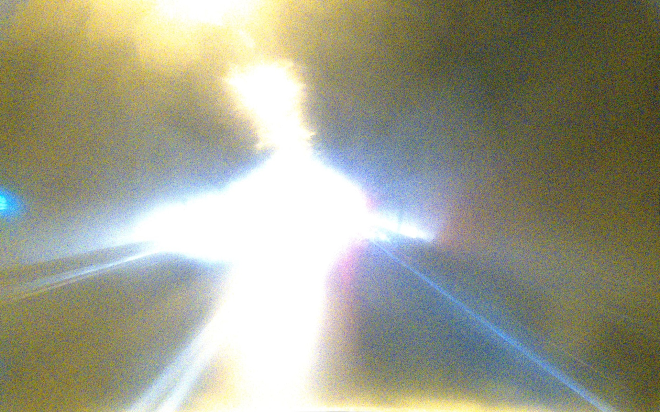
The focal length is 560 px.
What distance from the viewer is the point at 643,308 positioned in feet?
21.2

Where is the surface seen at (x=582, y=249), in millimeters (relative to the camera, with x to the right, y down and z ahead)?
(3736, 668, 8392)

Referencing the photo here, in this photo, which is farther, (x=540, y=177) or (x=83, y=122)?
(x=83, y=122)

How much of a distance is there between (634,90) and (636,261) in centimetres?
204

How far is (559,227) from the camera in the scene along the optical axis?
9226 mm

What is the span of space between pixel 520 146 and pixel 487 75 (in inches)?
74.1

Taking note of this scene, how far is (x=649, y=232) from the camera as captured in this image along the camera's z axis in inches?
262

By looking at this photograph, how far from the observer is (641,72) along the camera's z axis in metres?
6.79

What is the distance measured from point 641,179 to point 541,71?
3191mm

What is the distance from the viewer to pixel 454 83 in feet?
47.2

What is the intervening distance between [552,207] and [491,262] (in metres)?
2.99

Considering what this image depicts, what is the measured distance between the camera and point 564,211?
29.8ft

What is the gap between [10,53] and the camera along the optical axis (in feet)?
35.6

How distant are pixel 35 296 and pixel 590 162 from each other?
912cm

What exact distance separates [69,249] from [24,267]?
2179 mm

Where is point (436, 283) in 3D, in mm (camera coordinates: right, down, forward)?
(1969, 1497, 10826)

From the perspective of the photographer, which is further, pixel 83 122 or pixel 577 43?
pixel 83 122

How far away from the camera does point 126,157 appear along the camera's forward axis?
18.6 m

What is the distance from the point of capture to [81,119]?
1443cm

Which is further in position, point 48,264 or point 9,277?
point 48,264

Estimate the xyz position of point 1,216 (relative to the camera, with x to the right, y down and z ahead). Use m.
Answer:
(-6.75, 0.26, 11.22)

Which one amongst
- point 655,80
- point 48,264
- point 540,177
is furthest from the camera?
point 48,264

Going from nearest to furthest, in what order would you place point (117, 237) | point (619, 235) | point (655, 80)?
point (655, 80) → point (619, 235) → point (117, 237)
